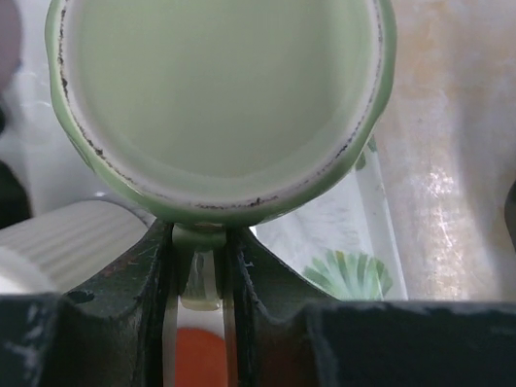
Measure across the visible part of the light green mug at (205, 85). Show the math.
Physical size: about 8.3 cm
Edges: (51, 85), (391, 85)
Apparent size = 391 - 51 = 340 px
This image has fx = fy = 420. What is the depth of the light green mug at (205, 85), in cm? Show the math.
Depth = focal length * physical size / apparent size = 420 * 8.3 / 340 = 10.3 cm
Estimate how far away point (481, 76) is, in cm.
21.0
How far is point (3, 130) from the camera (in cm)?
25.6
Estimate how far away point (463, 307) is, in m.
0.034
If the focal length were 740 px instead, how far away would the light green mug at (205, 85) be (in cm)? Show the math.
Depth = focal length * physical size / apparent size = 740 * 8.3 / 340 = 18.1 cm
